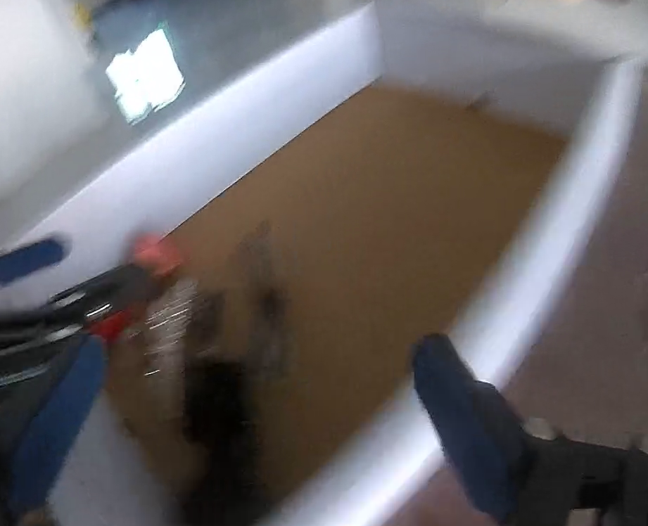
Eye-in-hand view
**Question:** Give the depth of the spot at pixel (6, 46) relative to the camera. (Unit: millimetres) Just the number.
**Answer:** 931

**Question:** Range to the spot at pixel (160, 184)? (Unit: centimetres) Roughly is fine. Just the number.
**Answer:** 45

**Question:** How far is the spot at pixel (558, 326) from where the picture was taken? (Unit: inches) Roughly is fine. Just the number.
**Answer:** 12

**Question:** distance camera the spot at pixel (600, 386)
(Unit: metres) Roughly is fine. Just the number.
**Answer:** 0.26

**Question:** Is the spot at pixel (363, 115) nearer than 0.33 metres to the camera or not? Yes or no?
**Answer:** no

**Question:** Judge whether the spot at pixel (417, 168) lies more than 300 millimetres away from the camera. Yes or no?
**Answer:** yes

